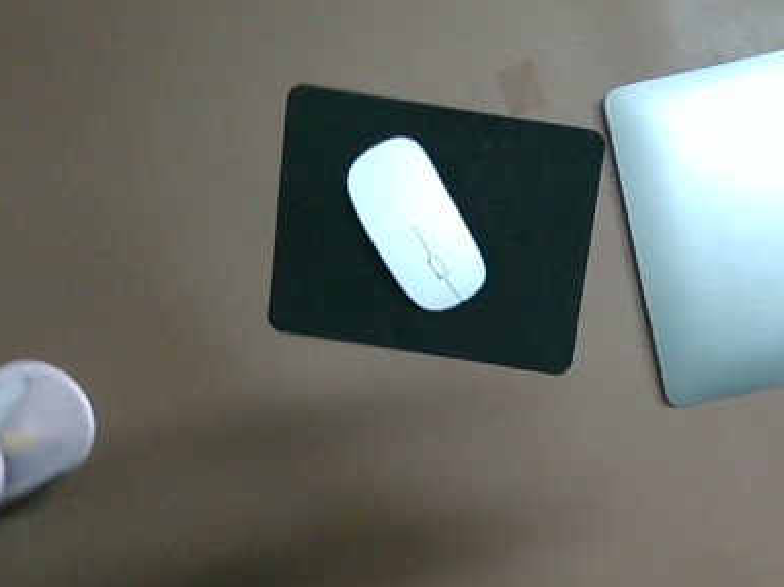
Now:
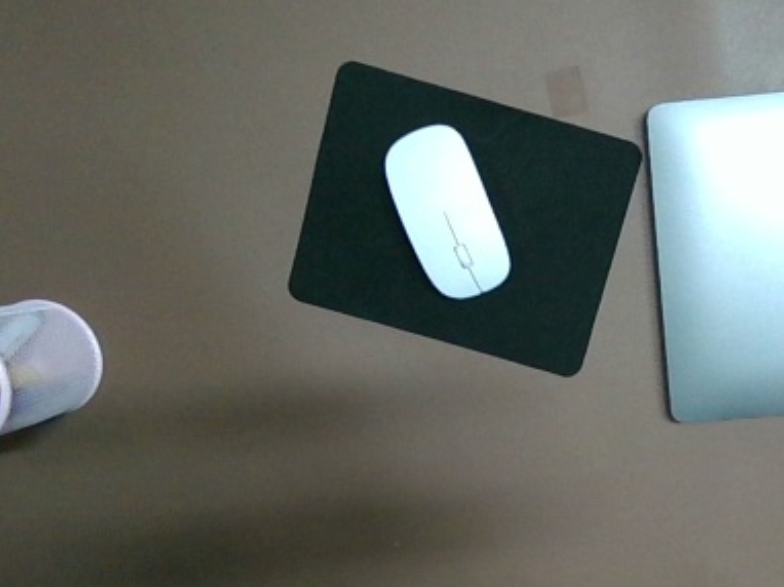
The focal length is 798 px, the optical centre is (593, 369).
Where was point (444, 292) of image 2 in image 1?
[423, 305]
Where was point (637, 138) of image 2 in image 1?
[597, 125]
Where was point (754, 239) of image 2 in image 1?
[728, 212]
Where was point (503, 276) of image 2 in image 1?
[481, 281]
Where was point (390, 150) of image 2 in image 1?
[351, 170]
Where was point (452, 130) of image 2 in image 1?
[410, 141]
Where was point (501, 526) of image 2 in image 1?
[512, 531]
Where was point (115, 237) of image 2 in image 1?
[89, 290]
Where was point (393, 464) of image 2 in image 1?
[395, 483]
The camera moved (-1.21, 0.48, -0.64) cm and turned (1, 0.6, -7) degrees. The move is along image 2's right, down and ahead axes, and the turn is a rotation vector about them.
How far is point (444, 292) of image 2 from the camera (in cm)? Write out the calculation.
In image 1: (423, 305)
Lens distortion: small
Without the rotation = (423, 305) rotated by (-1, -0.6, 7) degrees = (423, 298)
Parallax in x = 423 - 444 = -21 px
Pixels from centre = 423 - 593 = -170 px
Depth = (focal length · move right - pixels from centre · move ahead) / parallax = (798 · (-1.21) - (-170) · (-0.64)) / (-21) = (-965.58 - 108.8) / (-21) = -1074.38 / (-21) = 51.2 cm
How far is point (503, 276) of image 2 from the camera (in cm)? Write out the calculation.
In image 1: (481, 281)
Lens distortion: small
Without the rotation = (481, 281) rotated by (-1, -0.6, 7) degrees = (483, 281)
Parallax in x = 483 - 503 = -20 px
Pixels from centre = 483 - 593 = -110 px
Depth = (focal length · move right - pixels from centre · move ahead) / parallax = (798 · (-1.21) - (-110) · (-0.64)) / (-20) = (-965.58 - 70.4) / (-20) = -1035.98 / (-20) = 51.8 cm
